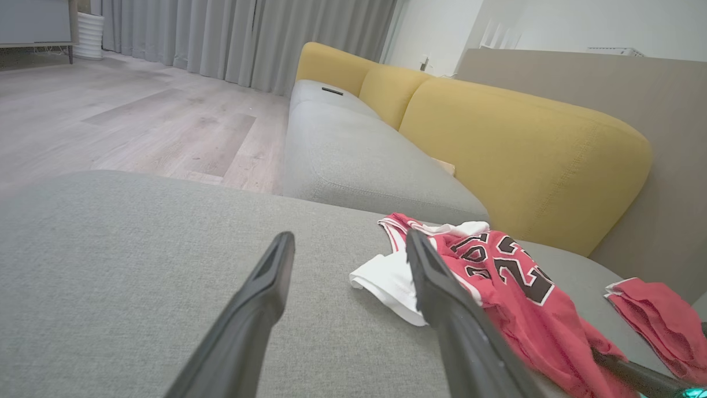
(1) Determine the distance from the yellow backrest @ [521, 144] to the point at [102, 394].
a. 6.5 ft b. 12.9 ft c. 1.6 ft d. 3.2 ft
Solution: d
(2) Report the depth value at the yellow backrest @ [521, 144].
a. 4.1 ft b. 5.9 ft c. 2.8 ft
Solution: c
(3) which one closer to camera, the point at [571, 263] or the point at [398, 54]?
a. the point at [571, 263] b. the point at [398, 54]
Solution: a
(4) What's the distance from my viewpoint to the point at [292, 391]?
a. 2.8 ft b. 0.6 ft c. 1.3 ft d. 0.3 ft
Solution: b
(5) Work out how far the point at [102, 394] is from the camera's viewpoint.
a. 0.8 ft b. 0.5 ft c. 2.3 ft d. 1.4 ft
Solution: b
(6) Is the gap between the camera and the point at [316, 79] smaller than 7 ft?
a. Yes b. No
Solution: b
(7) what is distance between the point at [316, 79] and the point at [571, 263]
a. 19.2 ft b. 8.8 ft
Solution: b
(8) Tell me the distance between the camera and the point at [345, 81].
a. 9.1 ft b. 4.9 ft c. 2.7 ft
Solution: a
